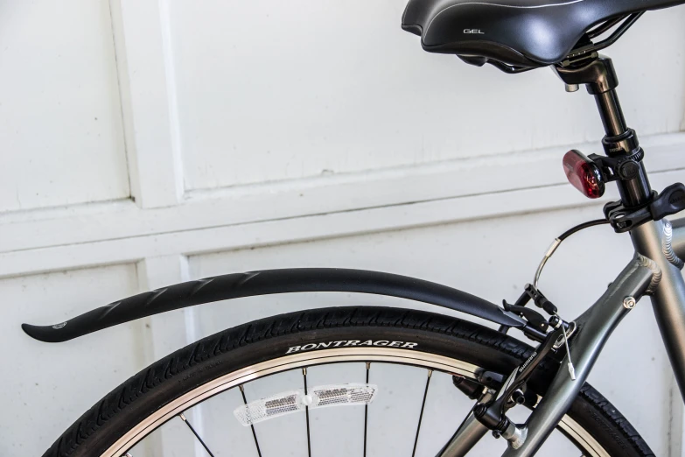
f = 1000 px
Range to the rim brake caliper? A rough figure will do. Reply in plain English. Measured from the camera, the rim brake caliper is 88 cm away.
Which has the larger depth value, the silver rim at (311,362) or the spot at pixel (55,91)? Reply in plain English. For the silver rim at (311,362) versus the spot at pixel (55,91), the deeper object is the spot at pixel (55,91).
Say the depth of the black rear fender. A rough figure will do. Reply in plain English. The distance from the camera to the black rear fender is 89 cm.
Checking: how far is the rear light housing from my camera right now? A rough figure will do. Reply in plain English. The rear light housing is at a depth of 86 cm.
